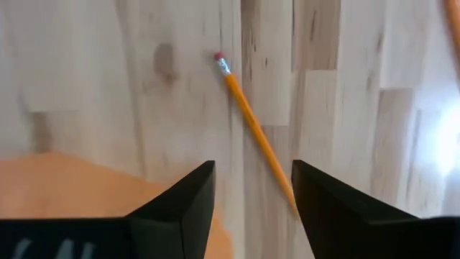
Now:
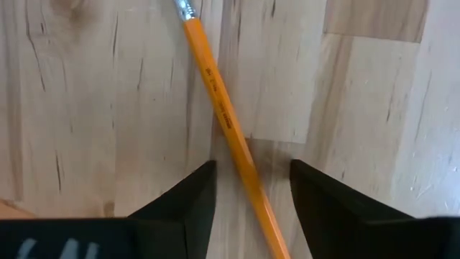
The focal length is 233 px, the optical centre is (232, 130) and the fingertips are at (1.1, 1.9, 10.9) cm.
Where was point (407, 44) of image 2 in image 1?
[330, 71]
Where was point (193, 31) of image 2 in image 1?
[231, 79]
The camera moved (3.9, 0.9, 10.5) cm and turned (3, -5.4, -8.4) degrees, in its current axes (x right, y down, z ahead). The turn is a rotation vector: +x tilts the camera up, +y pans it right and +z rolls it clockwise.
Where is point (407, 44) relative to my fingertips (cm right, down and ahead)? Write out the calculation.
In image 1: (330, 71)
Lens distortion: small
Corrected for the turn = (330, 71) rotated by (-3, 5.4, 8.4) degrees = (363, 98)
Shift in y = 98 - 44 = 54 px
Pixels from centre = 98 - 130 = -32 px
Depth = (focal length · move down - pixels from centre · move ahead) / shift = (233 · 0.9 - (-32) · 10.5) / 54 = (209.7 - (-336)) / 54 = 545.7 / 54 = 10.1 cm
Right of the camera = (x - centre x) · depth / focal length = (407 - 232) · 10.1 / 233 = 7.6 cm
Down from the camera = (y - centre y) · depth / focal length = (44 - 130) · 10.1 / 233 = -3.7 cm
From the fingertips = (right, down, depth) - fingertips = (7.6, -3.7, 10.1) - (1.1, 1.9, 10.9) = (6.5, -5.6, -0.8) cm
Between the fingers? no
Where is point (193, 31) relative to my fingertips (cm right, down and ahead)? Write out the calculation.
In image 1: (231, 79)
Lens distortion: small
Corrected for the turn = (231, 79) rotated by (-3, 5.4, 8.4) degrees = (259, 93)
Shift in x = 259 - 193 = 66 px
Pixels from centre = 259 - 232 = 27 px
Depth = (focal length · move right - pixels from centre · move ahead) / shift = (233 · 3.9 - 27 · 10.5) / 66 = (908.7 - 283.5) / 66 = 625.2 / 66 = 9.5 cm
Right of the camera = (x - centre x) · depth / focal length = (193 - 232) · 9.5 / 233 = -1.6 cm
Down from the camera = (y - centre y) · depth / focal length = (31 - 130) · 9.5 / 233 = -4.0 cm
From the fingertips = (right, down, depth) - fingertips = (-1.6, -4.0, 9.5) - (1.1, 1.9, 10.9) = (-2.7, -5.9, -1.4) cm
Between the fingers? no
